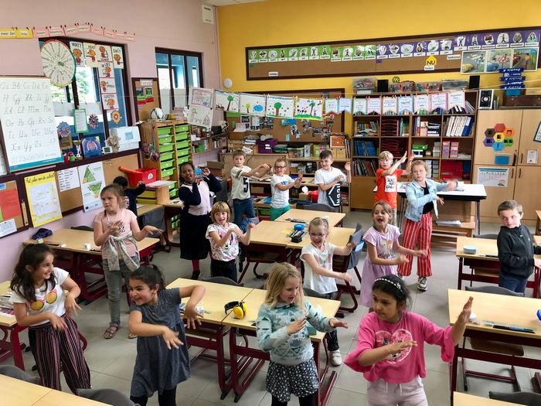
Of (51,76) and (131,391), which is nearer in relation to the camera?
(131,391)

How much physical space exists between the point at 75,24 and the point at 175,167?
8.77 ft

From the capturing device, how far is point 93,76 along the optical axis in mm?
6055

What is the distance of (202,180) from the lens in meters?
5.59

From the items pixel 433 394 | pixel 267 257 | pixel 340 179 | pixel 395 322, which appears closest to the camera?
pixel 395 322

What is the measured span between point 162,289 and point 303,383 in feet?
3.33

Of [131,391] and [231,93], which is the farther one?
[231,93]

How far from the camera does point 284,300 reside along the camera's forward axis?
2445 millimetres

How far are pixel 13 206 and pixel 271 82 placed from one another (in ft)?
18.3

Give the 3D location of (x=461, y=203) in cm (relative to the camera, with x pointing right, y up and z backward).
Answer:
(286, 0, -647)

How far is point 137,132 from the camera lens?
678cm

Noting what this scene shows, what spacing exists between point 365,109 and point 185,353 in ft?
18.9

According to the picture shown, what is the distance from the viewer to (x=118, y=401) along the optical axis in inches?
89.8

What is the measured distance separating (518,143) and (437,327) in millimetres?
6158

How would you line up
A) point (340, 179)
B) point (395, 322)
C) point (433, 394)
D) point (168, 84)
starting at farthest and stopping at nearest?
1. point (168, 84)
2. point (340, 179)
3. point (433, 394)
4. point (395, 322)

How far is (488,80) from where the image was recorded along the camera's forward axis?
7.49 meters

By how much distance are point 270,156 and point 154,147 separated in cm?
258

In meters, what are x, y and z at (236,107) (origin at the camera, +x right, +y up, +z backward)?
(-0.53, 1.49, -6.69)

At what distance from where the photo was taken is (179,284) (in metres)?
3.76

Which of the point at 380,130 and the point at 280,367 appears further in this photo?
the point at 380,130

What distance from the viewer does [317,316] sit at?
8.30 ft

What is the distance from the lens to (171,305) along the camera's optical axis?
105 inches

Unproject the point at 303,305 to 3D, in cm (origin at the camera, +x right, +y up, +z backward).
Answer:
(19, -59, -250)
